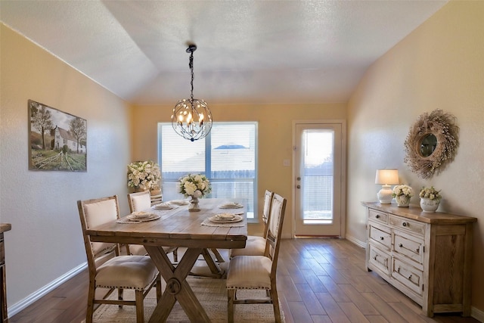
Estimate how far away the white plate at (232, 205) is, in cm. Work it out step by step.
Edge pixels: (219, 206), (243, 206)
Actual size ≈ 26.0 cm
Apparent size = 243 − 219 = 24 px
Focal length ≈ 230 px
Distance from the camera = focal length × actual size / apparent size = 230 × 26.0 / 24 = 249.2 cm
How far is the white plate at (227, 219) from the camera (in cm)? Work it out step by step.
Edge pixels: (208, 218), (242, 218)
Actual size ≈ 27.9 cm
Apparent size = 242 − 208 = 34 px
Distance from the camera = focal length × actual size / apparent size = 230 × 27.9 / 34 = 188.7 cm
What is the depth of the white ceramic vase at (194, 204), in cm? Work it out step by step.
Edge pixels: (193, 196), (193, 211)
Actual size ≈ 16.4 cm
Apparent size = 211 − 196 = 15 px
Distance from the camera = focal length × actual size / apparent size = 230 × 16.4 / 15 = 251.5 cm
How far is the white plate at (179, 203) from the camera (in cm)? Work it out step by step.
Edge pixels: (168, 202), (189, 201)
Actual size ≈ 26.0 cm
Apparent size = √((189 − 168)² + (202 − 201)²) = 21 px
Distance from the camera = focal length × actual size / apparent size = 230 × 26.0 / 21 = 284.8 cm
